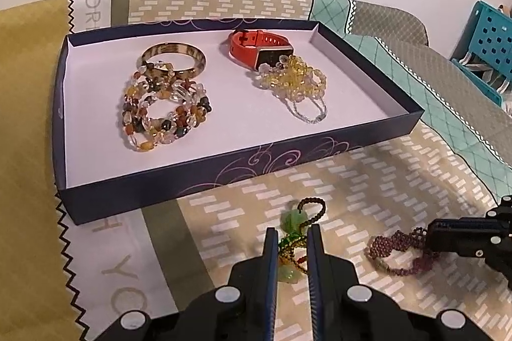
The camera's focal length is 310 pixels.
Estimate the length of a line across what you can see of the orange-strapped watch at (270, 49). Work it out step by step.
Actual span: about 6.4 cm
Opposite edges: (229, 49), (293, 49)
Span in the image = 293 - 229 = 64 px
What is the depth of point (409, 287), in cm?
17.3
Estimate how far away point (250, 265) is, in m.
0.10
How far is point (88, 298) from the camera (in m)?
0.12
